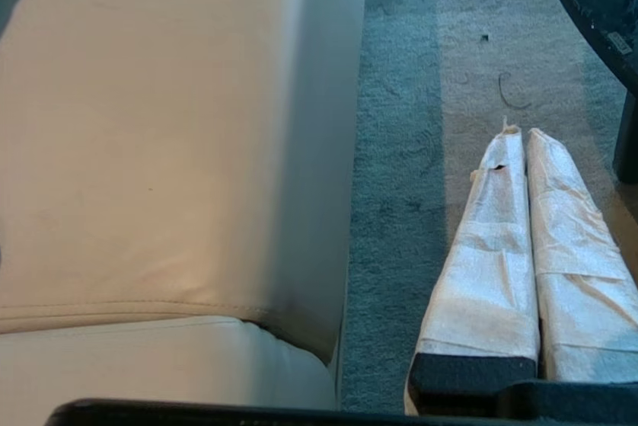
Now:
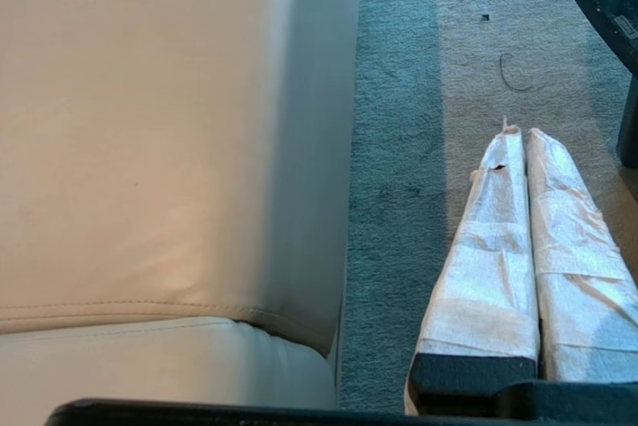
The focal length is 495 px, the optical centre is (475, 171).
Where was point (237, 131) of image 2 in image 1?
[247, 139]
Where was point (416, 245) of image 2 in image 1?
[415, 258]
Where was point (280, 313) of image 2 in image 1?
[285, 315]
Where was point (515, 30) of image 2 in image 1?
[513, 49]
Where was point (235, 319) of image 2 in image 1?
[243, 319]
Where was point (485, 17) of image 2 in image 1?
[484, 38]
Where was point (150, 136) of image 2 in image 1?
[164, 143]
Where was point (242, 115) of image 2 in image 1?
[252, 124]
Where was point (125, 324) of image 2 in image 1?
[136, 322]
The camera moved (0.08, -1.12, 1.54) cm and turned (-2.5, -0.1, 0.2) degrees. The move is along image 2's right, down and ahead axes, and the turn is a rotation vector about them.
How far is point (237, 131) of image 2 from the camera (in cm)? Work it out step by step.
Same point in image 1: (247, 139)
Lens distortion: small
Corrected for the turn = (247, 139) rotated by (2.5, 0.1, -0.2) degrees = (247, 118)
Parallax in y = 118 − 131 = -13 px
Pixels from centre = 118 − 171 = -53 px
Depth = (focal length × move down − pixels from centre × move ahead) / parallax = (495 × (-1.12) − (-53) × 1.54) / (-13) = (-554.4 − (-81.62)) / (-13) = -472.78 / (-13) = 36.4 cm
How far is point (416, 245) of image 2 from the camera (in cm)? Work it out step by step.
Same point in image 1: (415, 258)
Lens distortion: small
Corrected for the turn = (415, 258) rotated by (2.5, 0.1, -0.2) degrees = (417, 236)
Parallax in y = 236 − 245 = -9 px, too small to triangulate
Depth ≈ 77.4 cm
